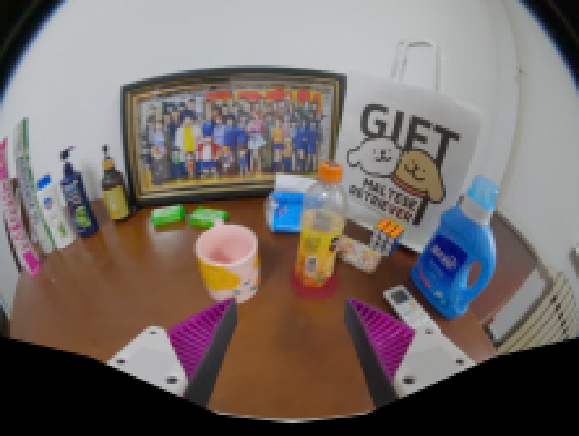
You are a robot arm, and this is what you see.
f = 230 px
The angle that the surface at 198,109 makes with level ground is 79°.
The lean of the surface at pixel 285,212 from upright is 30°.
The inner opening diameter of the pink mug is 9 cm.
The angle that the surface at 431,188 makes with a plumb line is 1°.
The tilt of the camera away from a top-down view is 56°.
